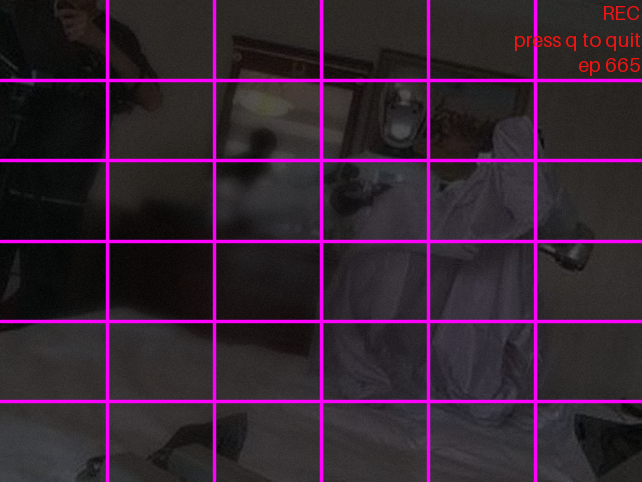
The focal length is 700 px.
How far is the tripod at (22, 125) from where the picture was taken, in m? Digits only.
2.22
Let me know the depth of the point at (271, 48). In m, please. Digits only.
3.71
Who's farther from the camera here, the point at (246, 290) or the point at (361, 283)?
point at (246, 290)
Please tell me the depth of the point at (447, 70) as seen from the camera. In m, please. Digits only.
3.66
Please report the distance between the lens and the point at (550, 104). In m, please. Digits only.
3.62
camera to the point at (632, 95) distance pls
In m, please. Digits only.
3.57
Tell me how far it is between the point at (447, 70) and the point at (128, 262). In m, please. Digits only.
1.88
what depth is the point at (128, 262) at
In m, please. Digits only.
3.32
